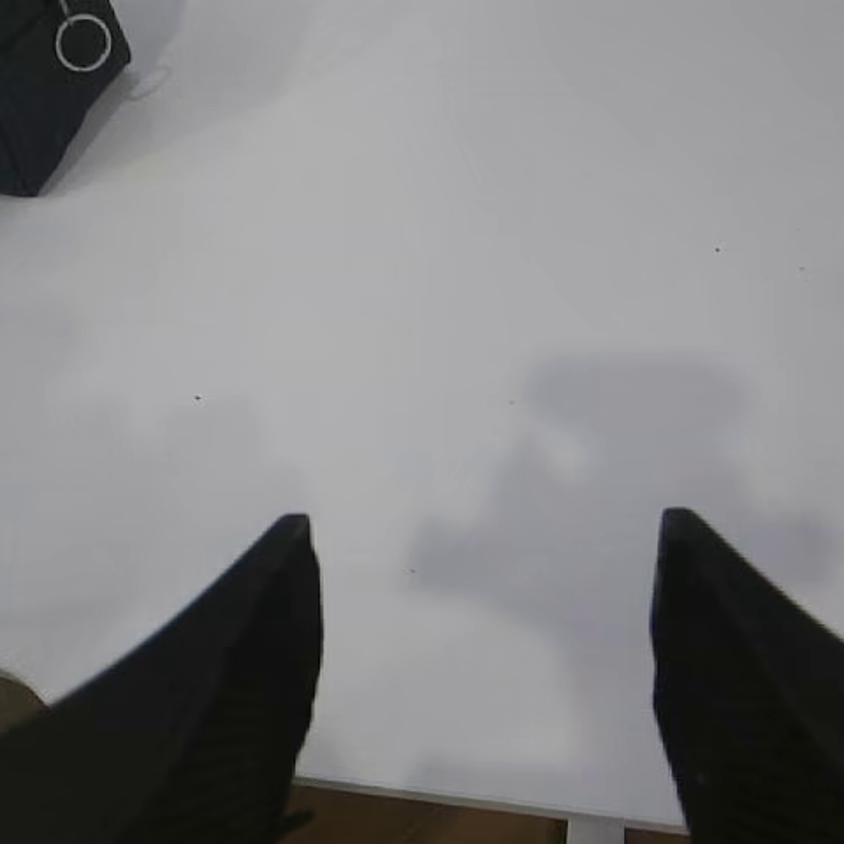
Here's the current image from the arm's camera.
Sideways adjustment for the bag at (x=16, y=69)? In cm, please. Left by 22.2 centimeters
What vertical offset, in the gripper frame, lies between the bag at (x=16, y=69) and the gripper's approach axis? In cm, please. Up by 4.0 centimeters
please estimate depth for the bag at (x=16, y=69)
In cm, please. 42.7 centimeters
